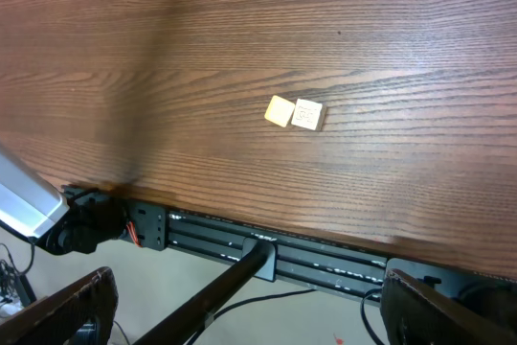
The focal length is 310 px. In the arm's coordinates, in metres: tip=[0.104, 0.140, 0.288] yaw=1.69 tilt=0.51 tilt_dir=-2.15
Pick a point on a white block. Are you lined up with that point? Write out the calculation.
White block: pixel (308, 116)
Going straight down, the gripper lands at: (349, 176)
Gap right in the picture ~ -0.043 m
Gap up in the picture ~ 0.070 m
Picture right, in the arm's axes = (cos(yaw), sin(yaw)) = (cos(1.69), sin(1.69)) = (-0.119, 0.993)
Picture up, in the arm's axes = (-sin(yaw), cos(yaw)) = (-0.993, -0.119)
Move = gap right * picture right + gap up * picture up = -0.043 * (-0.119, 0.993) + 0.070 * (-0.993, -0.119) = (-0.064, -0.051) m
Goal = tip + move = (0.104, 0.140) + (-0.064, -0.051) = (0.040, 0.089) m
Length of the move = sqrt((-0.064)**2 + (-0.051)**2) = 0.082 m
Lined up (within 0.02 m)? 0.082 >= 0.02, so no
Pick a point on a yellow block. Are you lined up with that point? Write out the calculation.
Yellow block: pixel (280, 109)
Going straight down, the gripper lands at: (349, 176)
Gap right in the picture ~ -0.077 m
Gap up in the picture ~ 0.079 m
Picture right, in the arm's axes = (cos(yaw), sin(yaw)) = (cos(1.69), sin(1.69)) = (-0.119, 0.993)
Picture up, in the arm's axes = (-sin(yaw), cos(yaw)) = (-0.993, -0.119)
Move = gap right * picture right + gap up * picture up = -0.077 * (-0.119, 0.993) + 0.079 * (-0.993, -0.119) = (-0.069, -0.086) m
Goal = tip + move = (0.104, 0.140) + (-0.069, -0.086) = (0.035, 0.054) m
Length of the move = sqrt((-0.069)**2 + (-0.086)**2) = 0.110 m
Lined up (within 0.02 m)? 0.110 >= 0.02, so no
